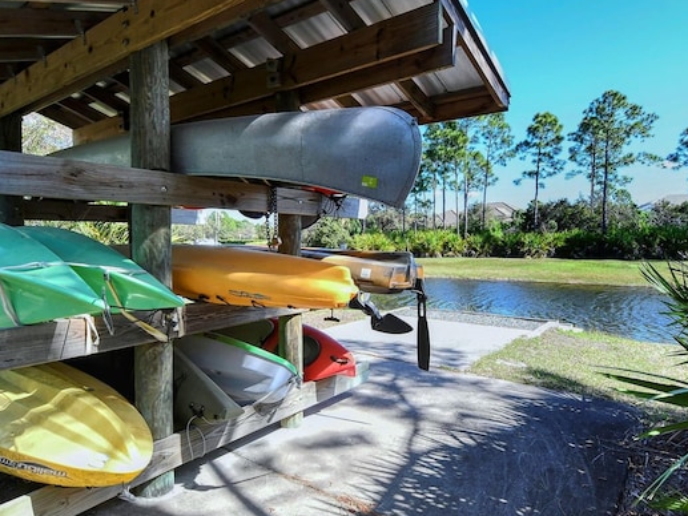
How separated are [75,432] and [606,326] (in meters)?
9.81

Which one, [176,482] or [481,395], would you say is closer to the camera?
[176,482]

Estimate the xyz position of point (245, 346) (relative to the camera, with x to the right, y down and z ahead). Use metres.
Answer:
(-0.64, 0.57, 2.89)

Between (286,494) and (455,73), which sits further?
(455,73)

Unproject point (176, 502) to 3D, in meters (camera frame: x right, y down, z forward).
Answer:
(-0.91, 1.32, 2.43)

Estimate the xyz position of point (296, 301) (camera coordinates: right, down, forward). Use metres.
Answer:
(-0.25, 0.22, 2.31)

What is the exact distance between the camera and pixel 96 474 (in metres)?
1.88

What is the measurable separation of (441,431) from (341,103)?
2.79 m

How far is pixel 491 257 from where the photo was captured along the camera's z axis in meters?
25.9

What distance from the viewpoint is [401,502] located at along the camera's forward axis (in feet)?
7.95

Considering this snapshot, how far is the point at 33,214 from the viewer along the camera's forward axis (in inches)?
159

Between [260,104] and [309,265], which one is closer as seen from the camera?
[309,265]

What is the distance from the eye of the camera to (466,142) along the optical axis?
102 ft

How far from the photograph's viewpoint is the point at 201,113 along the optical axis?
3706mm

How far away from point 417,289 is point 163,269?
5.04 ft

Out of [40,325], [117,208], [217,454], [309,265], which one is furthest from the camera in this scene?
[117,208]

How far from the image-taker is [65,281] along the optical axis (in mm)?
1716

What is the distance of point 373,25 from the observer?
8.44 ft

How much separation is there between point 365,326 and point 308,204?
3.98m

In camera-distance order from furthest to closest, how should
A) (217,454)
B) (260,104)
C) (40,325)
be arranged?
(260,104)
(217,454)
(40,325)

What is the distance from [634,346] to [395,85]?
16.1 feet

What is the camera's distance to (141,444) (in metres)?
2.09

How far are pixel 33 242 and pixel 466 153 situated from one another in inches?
1302
